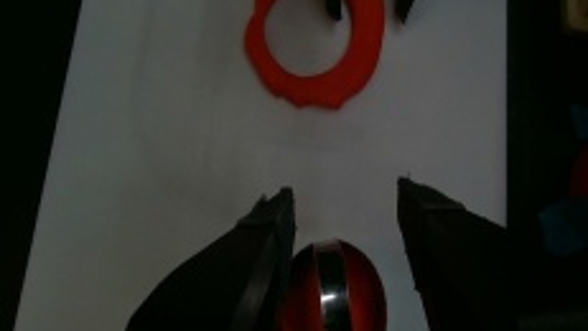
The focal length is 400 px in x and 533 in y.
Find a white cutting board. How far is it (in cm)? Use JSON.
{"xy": [166, 131], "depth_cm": 23.9}
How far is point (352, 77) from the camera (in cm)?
24.9
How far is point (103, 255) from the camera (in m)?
0.23
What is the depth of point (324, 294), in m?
0.16
